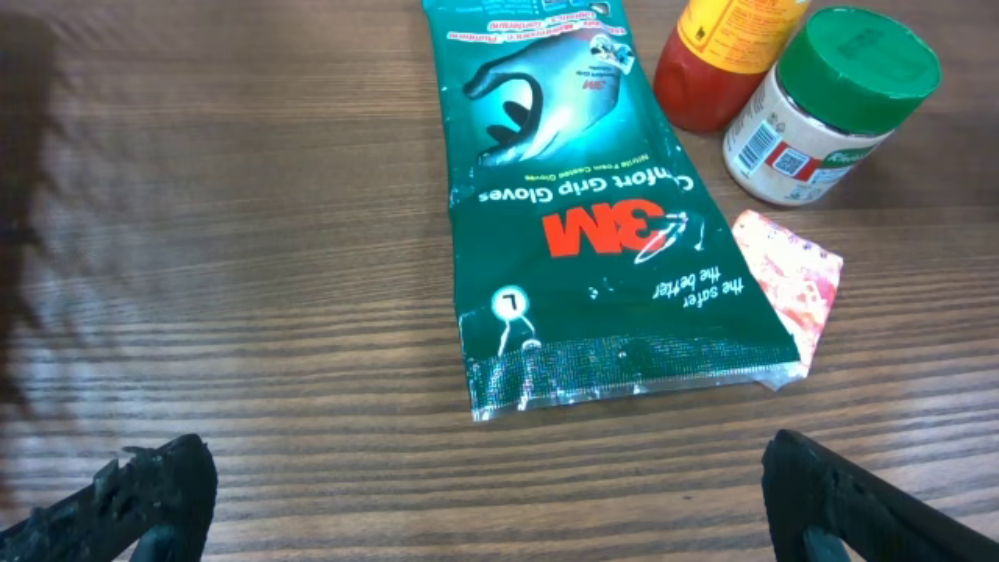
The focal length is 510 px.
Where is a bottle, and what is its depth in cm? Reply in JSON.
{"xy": [854, 75], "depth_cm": 23.0}
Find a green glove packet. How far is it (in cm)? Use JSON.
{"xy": [612, 305], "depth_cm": 22.0}
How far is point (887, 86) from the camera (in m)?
0.228
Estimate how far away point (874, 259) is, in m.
0.285
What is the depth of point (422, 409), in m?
0.219
